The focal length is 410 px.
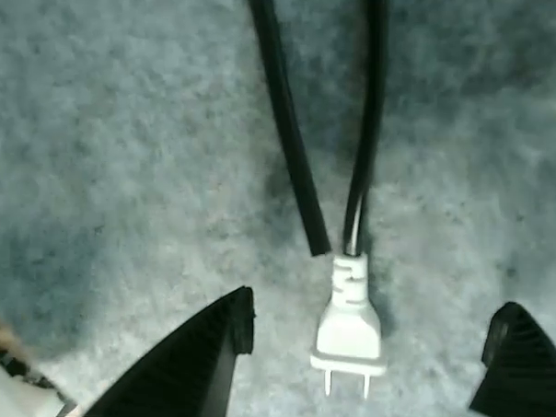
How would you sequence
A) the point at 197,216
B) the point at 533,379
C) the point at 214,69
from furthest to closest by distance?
the point at 197,216, the point at 214,69, the point at 533,379

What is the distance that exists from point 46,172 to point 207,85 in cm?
6.0

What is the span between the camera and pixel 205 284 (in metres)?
0.138

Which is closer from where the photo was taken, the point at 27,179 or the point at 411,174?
the point at 411,174

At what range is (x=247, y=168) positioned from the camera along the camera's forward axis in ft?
0.384

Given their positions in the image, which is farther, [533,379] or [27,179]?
[27,179]

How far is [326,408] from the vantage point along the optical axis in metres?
0.156

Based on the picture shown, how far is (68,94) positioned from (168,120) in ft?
0.093

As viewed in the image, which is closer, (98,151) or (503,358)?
(503,358)

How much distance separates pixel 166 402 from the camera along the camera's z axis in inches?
3.28

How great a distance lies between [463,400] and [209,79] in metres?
0.132

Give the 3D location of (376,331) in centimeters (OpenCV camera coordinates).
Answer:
(3.1, 3.9, 12.9)

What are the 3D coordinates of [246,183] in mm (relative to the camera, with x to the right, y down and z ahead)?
(-9, -7, 119)

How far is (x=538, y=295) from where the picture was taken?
0.117 m

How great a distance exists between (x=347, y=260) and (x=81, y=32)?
0.307 ft

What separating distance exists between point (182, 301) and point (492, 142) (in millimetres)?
106

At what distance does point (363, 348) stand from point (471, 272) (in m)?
0.041

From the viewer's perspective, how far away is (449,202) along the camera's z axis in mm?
110

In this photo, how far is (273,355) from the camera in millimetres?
148

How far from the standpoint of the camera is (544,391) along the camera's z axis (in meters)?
0.077

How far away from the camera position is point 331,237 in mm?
122

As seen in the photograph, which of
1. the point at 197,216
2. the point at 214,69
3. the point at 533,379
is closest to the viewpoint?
the point at 533,379

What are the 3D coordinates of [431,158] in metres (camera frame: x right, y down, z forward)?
(0.039, -0.013, 0.106)
